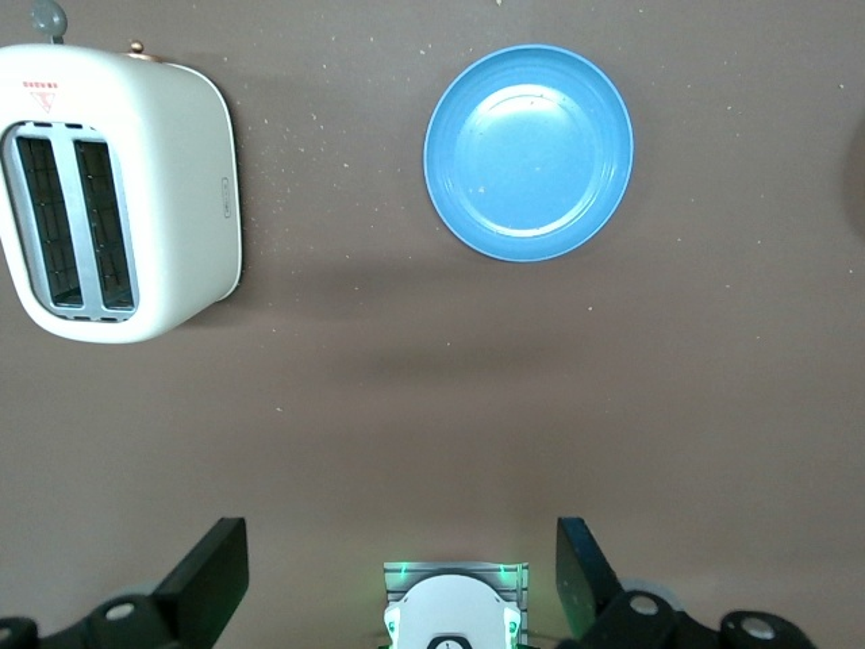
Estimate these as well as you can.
With respect to the gripper, is the white toaster located on the left or on the right? Answer: left
Along the gripper's pointing direction, would the white toaster lie beyond a 10 cm advance? Answer: yes
distance left right from fingers to the blue plate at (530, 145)? Use centimeters. Leave out the unit. Positive means right. Answer: +10.1
